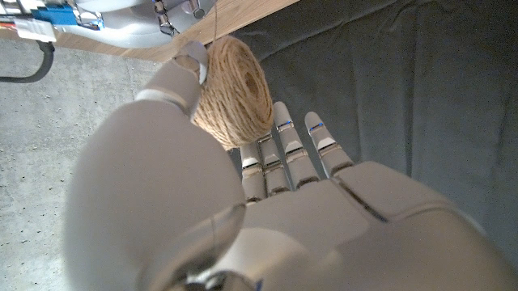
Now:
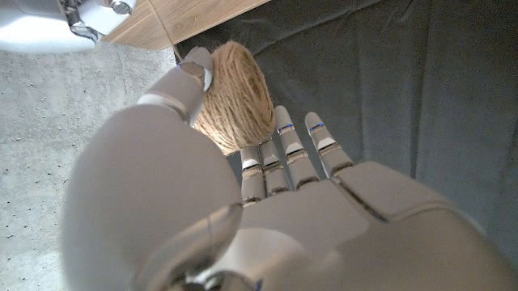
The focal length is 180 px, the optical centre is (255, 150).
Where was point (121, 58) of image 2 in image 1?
[130, 70]
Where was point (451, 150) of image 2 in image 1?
[443, 149]
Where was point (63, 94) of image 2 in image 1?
[76, 105]
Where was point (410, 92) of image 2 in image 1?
[402, 95]
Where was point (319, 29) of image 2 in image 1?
[315, 39]
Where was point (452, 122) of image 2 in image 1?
[443, 122]
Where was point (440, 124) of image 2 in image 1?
[432, 125]
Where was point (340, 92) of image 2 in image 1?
[337, 97]
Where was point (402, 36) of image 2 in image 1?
[392, 44]
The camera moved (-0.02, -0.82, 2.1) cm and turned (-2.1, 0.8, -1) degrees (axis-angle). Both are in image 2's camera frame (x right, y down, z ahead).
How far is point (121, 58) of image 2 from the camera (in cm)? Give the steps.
In image 1: (130, 70)
Lens distortion: small, but non-square pixels can throw off triangulation
Depth ≈ 65.8 cm
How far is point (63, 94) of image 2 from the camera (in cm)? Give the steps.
In image 1: (76, 105)
Lens distortion: small
With the camera's turn undone = (76, 105) rotated by (2.1, -0.8, 1) degrees = (70, 94)
Disparity in x = 70 - 63 = 7 px, too small to triangulate
Depth ≈ 54.6 cm
